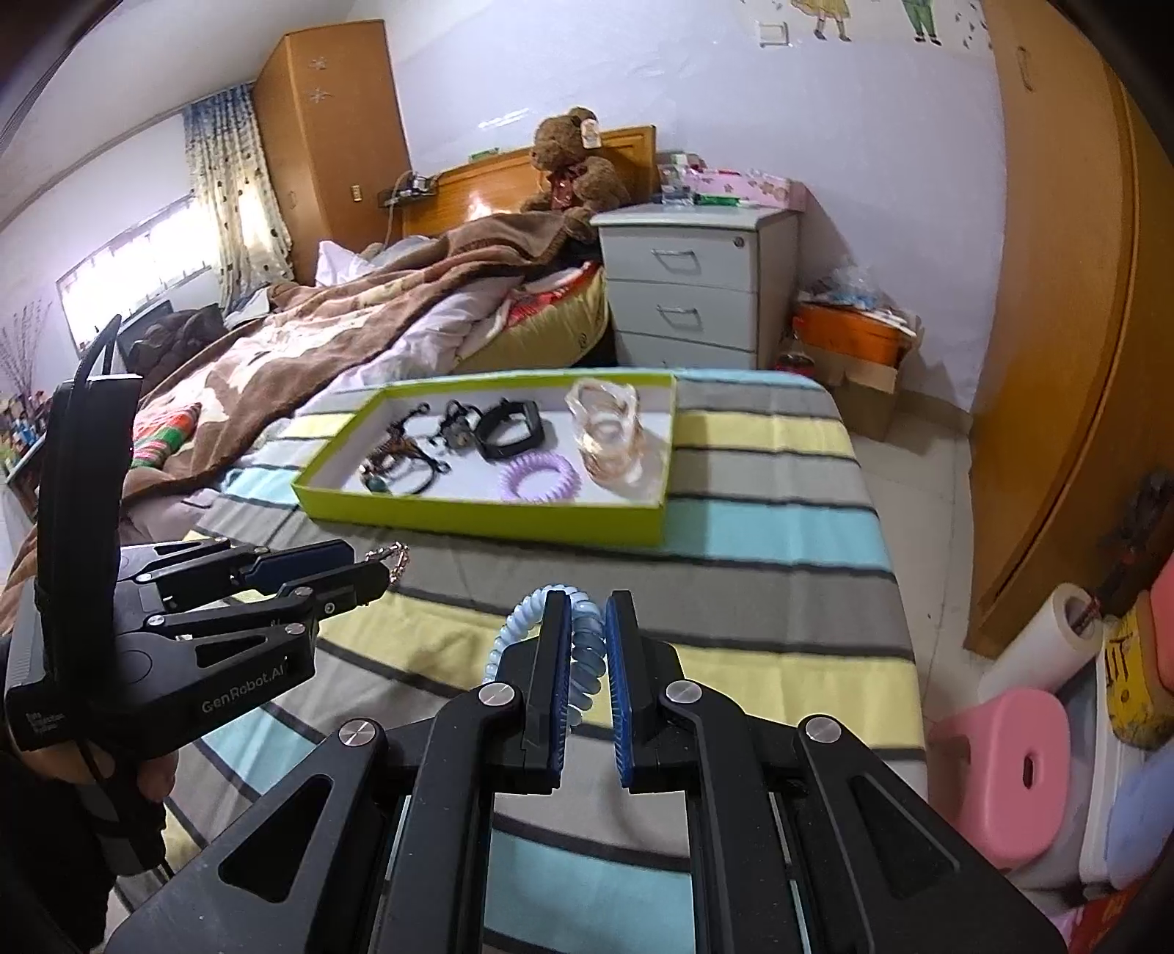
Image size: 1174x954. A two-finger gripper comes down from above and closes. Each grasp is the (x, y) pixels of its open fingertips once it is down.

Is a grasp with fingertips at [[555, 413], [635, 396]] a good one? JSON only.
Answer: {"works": false, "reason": "slips"}

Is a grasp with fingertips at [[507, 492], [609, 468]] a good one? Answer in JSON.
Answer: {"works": false, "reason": "finger_hits_object"}

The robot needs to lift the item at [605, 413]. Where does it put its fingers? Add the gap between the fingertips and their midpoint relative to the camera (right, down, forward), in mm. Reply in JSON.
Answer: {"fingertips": [[561, 444], [654, 426]], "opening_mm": 67, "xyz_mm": [17, -40, 312]}

